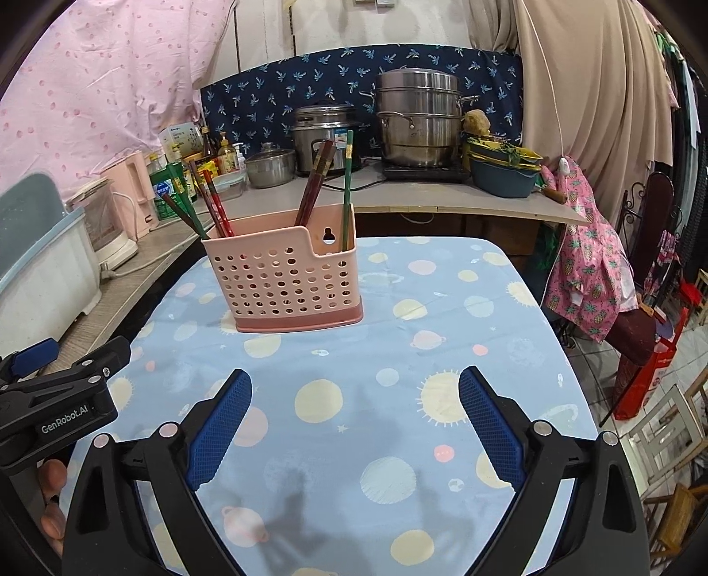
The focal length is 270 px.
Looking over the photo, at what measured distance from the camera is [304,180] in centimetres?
88.7

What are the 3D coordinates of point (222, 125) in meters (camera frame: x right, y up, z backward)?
(-0.633, 0.817, -1.002)

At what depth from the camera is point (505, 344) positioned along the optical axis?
0.308 metres

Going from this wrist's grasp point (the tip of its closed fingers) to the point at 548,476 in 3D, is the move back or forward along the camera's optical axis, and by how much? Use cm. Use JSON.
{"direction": "back", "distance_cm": 8.4}

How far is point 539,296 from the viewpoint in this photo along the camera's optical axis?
83.4cm

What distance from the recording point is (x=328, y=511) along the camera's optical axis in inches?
7.22

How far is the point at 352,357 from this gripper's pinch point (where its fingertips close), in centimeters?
19.3

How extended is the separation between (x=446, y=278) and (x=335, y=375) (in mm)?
243

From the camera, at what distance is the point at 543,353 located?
0.940 feet

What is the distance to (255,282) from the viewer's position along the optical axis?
32.0 centimetres

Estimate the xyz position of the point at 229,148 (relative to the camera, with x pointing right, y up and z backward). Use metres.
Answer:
(-0.521, 0.617, -0.929)

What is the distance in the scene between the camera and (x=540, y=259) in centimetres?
79.4

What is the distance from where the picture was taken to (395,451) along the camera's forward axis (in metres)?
0.225

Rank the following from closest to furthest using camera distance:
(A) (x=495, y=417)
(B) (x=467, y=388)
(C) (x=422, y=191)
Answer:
(A) (x=495, y=417) → (B) (x=467, y=388) → (C) (x=422, y=191)

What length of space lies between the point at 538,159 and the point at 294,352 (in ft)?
2.628

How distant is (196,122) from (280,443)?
1.395m

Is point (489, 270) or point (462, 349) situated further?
point (489, 270)

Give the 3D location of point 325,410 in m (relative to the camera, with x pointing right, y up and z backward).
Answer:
(-0.032, -0.117, -0.266)

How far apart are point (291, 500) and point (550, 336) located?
1.207 feet

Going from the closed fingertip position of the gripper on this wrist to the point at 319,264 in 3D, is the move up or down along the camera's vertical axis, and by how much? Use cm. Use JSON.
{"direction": "up", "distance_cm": 7.5}

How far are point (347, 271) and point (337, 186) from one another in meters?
0.546

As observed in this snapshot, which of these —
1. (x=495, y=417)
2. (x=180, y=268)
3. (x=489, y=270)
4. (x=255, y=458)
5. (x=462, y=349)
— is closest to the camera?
(x=495, y=417)

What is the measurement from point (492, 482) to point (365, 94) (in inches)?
47.94

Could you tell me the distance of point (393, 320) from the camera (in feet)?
1.186

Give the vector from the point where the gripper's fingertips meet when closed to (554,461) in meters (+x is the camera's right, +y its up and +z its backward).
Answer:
(0.053, -0.008, 0.079)

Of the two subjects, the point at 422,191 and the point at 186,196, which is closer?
the point at 186,196

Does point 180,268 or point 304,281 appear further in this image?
point 180,268
